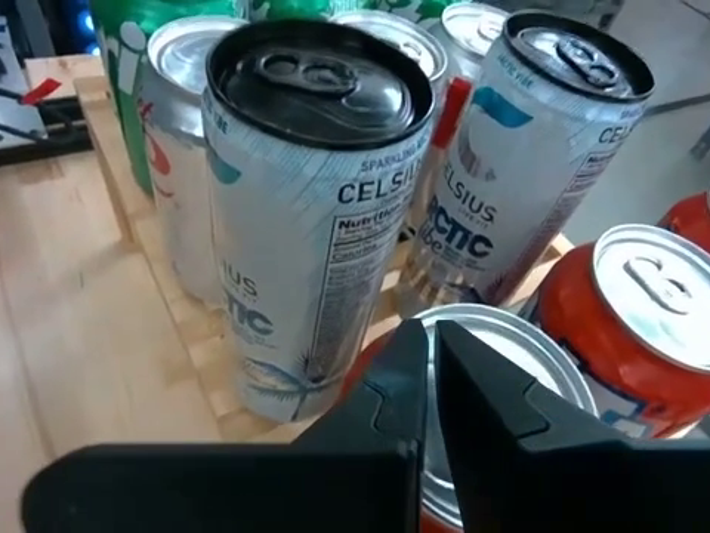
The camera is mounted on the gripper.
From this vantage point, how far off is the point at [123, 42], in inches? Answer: About 8.3 inches
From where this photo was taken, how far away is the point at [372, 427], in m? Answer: About 0.061 meters
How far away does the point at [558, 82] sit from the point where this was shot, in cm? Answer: About 13.8 centimeters
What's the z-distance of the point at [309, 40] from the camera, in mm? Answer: About 127 millimeters
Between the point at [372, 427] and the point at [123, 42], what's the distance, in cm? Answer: About 21.4 centimeters
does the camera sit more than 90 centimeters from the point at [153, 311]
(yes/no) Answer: No
